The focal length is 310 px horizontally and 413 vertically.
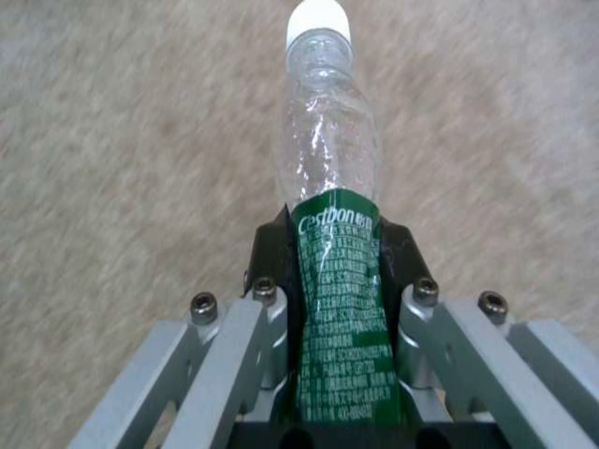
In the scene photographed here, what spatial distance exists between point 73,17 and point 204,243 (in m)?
0.178

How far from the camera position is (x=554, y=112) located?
30.3 centimetres

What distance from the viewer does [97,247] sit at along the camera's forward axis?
0.151m

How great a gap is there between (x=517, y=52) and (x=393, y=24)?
149 mm

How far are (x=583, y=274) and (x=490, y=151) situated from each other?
0.313ft

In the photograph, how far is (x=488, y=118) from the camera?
0.277 metres

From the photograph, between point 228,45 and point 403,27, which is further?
point 403,27

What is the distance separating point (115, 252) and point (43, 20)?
0.161 metres

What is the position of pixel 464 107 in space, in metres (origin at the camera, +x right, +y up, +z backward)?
(0.150, 0.081, -0.275)

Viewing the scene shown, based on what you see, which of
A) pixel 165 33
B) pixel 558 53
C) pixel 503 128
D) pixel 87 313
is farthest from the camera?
pixel 558 53

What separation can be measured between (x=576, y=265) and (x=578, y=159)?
105mm

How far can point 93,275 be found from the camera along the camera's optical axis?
150mm

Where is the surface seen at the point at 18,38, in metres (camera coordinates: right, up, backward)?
(-0.190, 0.095, -0.206)

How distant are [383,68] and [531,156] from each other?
14.5 centimetres

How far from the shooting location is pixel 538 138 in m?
0.282

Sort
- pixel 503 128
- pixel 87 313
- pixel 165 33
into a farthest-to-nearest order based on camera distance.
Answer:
pixel 503 128
pixel 165 33
pixel 87 313

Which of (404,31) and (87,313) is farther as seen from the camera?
(404,31)

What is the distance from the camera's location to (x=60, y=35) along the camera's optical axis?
21.1 centimetres

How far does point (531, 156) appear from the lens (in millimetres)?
270

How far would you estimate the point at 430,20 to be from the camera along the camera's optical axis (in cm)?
31.6

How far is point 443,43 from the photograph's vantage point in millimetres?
306

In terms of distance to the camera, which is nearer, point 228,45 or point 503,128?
point 228,45

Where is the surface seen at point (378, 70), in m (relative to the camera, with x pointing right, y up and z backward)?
(0.070, 0.103, -0.269)
